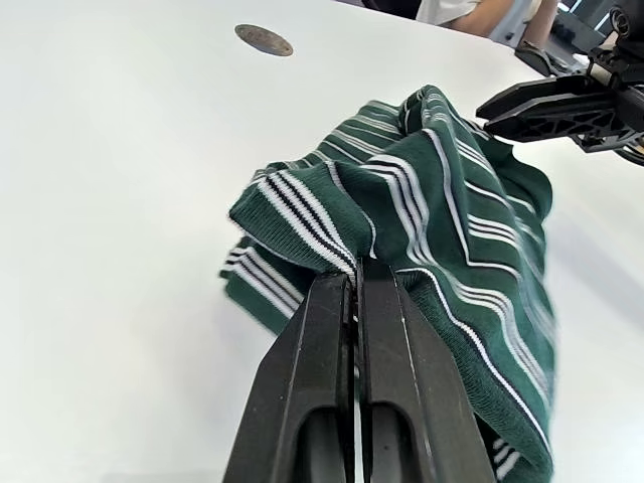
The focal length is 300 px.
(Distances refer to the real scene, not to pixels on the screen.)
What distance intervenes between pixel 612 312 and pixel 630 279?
0.243ft

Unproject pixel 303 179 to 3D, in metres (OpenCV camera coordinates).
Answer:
(-0.009, -0.024, 0.093)

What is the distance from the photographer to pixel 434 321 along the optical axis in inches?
4.15

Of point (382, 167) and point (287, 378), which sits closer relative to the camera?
point (287, 378)

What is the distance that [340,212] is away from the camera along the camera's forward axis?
0.304 feet

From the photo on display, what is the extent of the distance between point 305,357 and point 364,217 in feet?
0.173

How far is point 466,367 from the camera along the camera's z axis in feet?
0.332

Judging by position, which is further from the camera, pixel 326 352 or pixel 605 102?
pixel 605 102

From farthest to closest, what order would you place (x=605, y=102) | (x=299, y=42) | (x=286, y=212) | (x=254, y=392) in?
(x=299, y=42), (x=605, y=102), (x=286, y=212), (x=254, y=392)

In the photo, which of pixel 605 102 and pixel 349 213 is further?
pixel 605 102

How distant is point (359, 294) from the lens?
7.5 cm

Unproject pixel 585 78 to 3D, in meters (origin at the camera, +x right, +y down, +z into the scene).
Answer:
(0.182, -0.129, 0.217)

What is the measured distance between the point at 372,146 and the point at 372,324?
12.4cm

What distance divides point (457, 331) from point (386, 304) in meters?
0.047

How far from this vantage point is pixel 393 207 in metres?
0.110

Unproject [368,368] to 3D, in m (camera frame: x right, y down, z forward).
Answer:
(0.007, 0.021, 0.057)

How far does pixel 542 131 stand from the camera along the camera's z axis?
0.736 feet

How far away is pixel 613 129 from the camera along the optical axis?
0.217m

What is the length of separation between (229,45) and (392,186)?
0.964 feet

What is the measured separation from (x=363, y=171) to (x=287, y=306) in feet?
0.173

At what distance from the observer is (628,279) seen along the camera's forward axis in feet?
0.993

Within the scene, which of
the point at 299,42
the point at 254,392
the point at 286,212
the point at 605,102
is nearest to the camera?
the point at 254,392

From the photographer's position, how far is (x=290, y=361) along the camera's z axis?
6.0 centimetres
